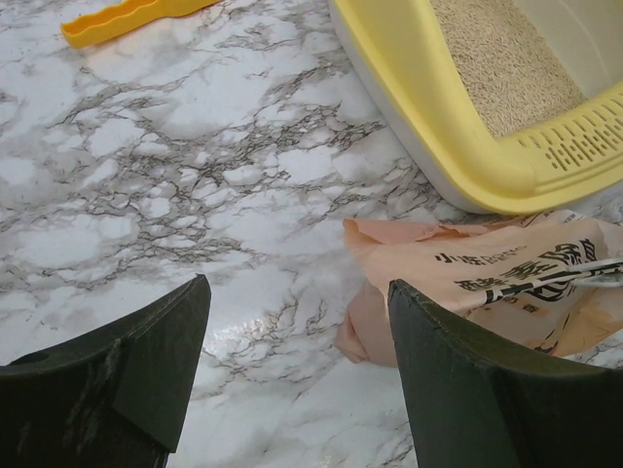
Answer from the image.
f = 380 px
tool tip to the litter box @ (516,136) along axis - 202 millimeters
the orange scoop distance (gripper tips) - 430 millimeters
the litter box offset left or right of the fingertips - 185 millimeters to the right
